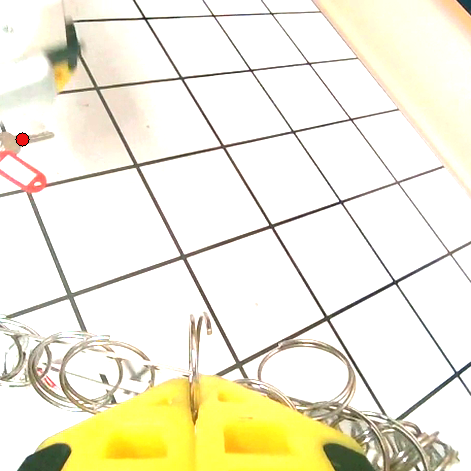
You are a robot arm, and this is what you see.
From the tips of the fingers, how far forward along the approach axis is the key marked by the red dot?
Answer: 292 millimetres
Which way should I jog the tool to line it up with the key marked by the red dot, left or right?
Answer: left
